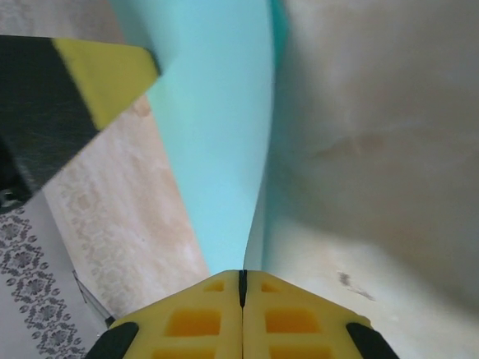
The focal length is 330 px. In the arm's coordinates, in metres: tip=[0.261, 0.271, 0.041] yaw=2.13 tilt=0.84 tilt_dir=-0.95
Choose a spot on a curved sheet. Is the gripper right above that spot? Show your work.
Curved sheet: at (201, 16)
Spot straight below the gripper: (309, 239)
Offset right in the image ≈ -0.053 m
Offset up in the image ≈ 0.068 m
Image right, in the arm's axes = (cos(yaw), sin(yaw)) = (cos(2.13), sin(2.13)) = (-0.531, 0.848)
Image up, in the arm's axes = (-sin(yaw), cos(yaw)) = (-0.848, -0.531)
Move = offset right × image right + offset up × image up = -0.053 × (-0.531, 0.848) + 0.068 × (-0.848, -0.531) = (-0.030, -0.081) m
Target = tip + move = (0.261, 0.271) + (-0.030, -0.081) = (0.231, 0.190) m
Distance to move = √((-0.030)² + (-0.081)²) = 0.086 m
Lined up (within 0.02 m)? 0.086 ≥ 0.02, so no
